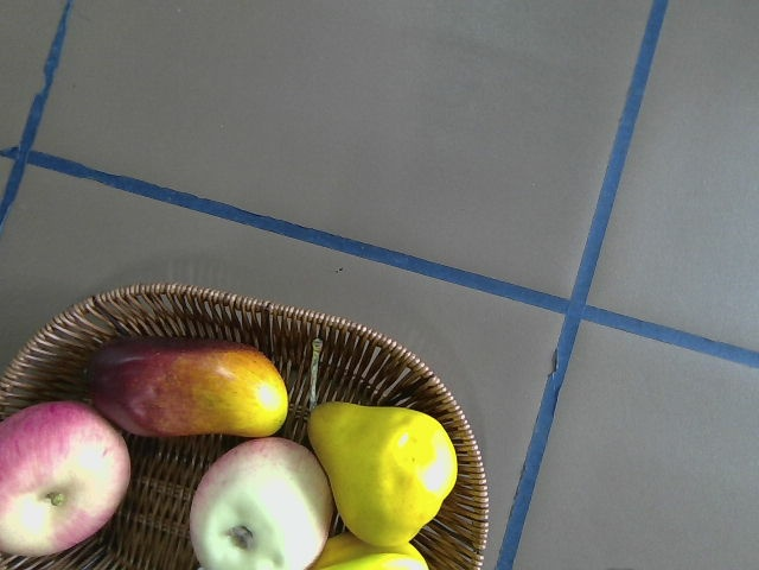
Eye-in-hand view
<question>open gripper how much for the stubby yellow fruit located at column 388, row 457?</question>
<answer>71 mm.</answer>
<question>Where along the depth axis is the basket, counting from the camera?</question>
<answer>352 mm.</answer>
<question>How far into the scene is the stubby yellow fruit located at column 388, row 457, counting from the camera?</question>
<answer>287 mm.</answer>
